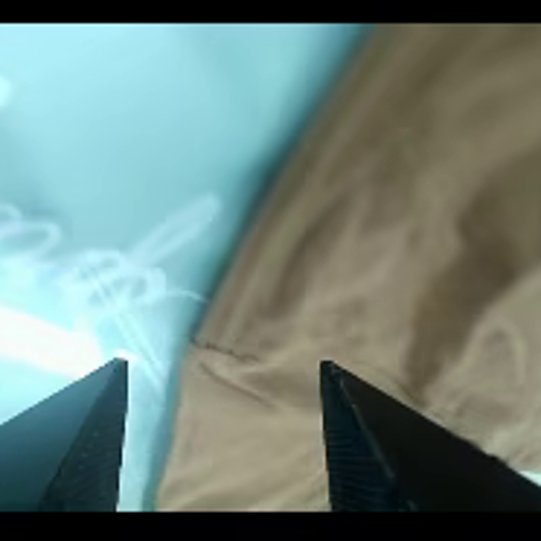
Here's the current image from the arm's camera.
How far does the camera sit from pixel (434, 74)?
8.3 inches
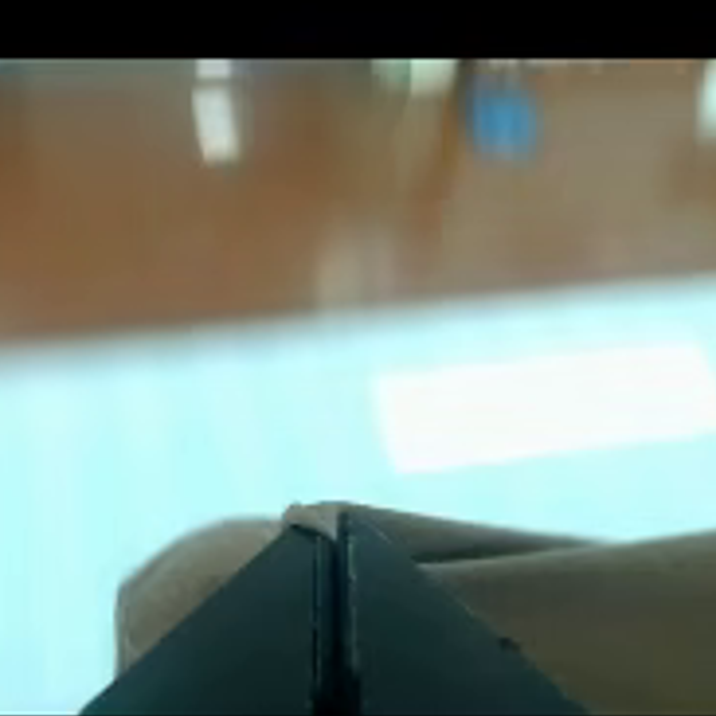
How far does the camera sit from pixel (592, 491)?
31.2 inches
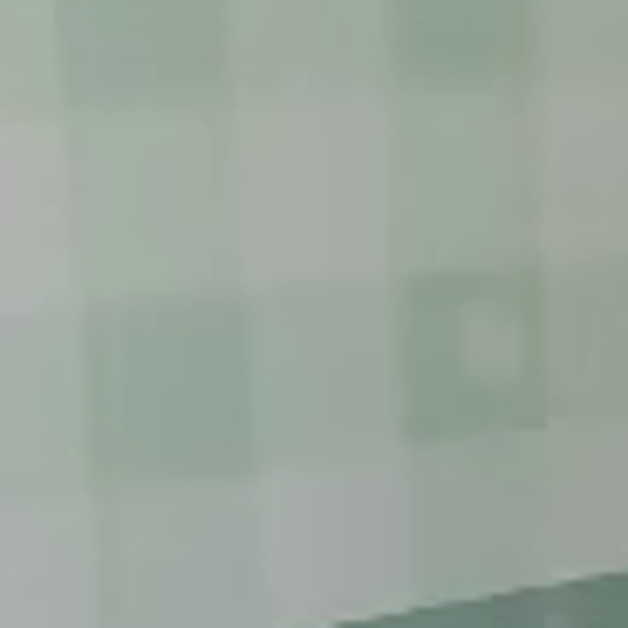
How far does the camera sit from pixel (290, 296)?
14.5 inches
